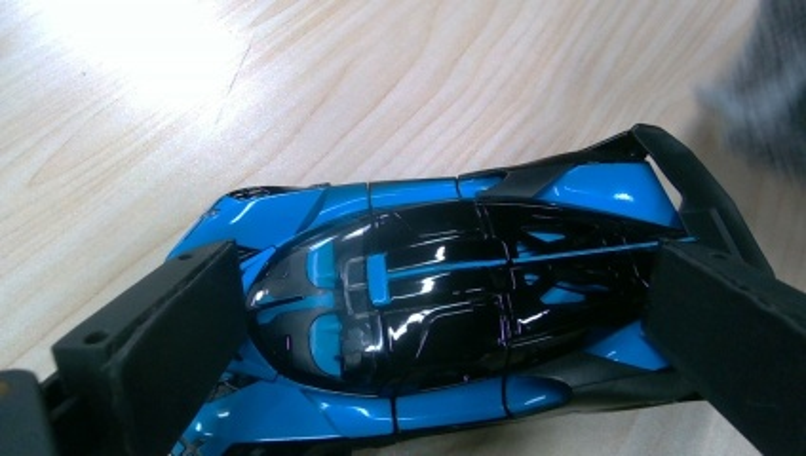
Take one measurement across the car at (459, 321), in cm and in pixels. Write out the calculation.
True size ~ 6.1 cm
Opposite edges: (438, 178), (475, 424)
Size in pixels = sqrt((475 - 438)**2 + (424 - 178)**2) = 249 px
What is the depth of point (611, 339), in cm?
9.1
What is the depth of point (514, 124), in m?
0.152
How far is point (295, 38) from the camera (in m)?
0.169
